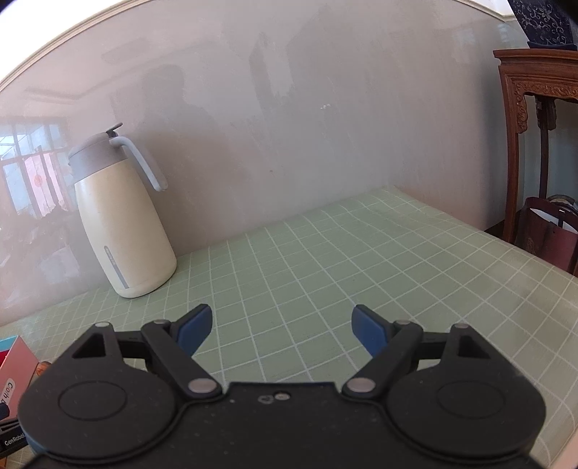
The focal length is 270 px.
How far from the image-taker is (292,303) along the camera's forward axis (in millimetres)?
299

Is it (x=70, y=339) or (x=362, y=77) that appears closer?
(x=70, y=339)

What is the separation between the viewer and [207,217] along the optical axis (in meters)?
0.500

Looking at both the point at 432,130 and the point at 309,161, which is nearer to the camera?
the point at 309,161

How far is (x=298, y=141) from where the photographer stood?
49.3 cm

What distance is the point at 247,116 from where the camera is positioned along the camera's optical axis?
17.78 inches

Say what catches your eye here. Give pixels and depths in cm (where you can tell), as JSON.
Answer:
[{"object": "jug", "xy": [119, 217], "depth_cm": 34.3}, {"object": "dark wooden stand", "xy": [544, 156]}]

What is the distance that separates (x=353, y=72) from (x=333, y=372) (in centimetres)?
54.2

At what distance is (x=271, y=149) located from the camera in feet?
1.593

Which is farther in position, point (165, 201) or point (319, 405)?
point (165, 201)

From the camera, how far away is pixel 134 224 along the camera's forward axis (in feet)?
1.182

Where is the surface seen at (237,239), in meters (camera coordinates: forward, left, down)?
(0.485, 0.084, -0.012)

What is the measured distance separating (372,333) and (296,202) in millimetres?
448

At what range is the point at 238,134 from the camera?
0.460 m

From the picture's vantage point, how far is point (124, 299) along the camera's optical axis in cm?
39.6

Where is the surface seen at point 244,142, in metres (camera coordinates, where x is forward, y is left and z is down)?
(0.469, 0.073, -0.191)

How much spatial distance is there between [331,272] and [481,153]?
69.6 cm

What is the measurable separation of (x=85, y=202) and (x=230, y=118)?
29.0 cm
